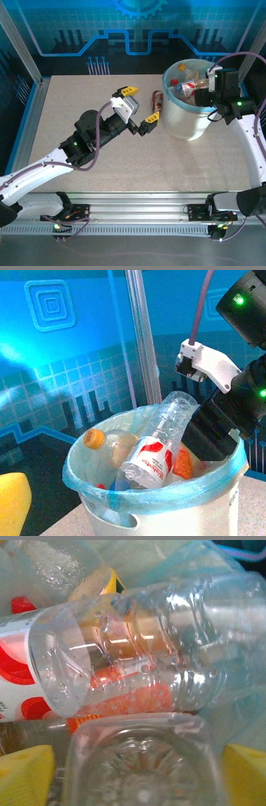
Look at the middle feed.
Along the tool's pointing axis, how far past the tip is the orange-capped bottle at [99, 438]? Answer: ~25.9 cm.
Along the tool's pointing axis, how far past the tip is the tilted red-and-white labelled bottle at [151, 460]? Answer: ~21.5 cm.
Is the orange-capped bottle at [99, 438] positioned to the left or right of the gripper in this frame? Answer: Left.
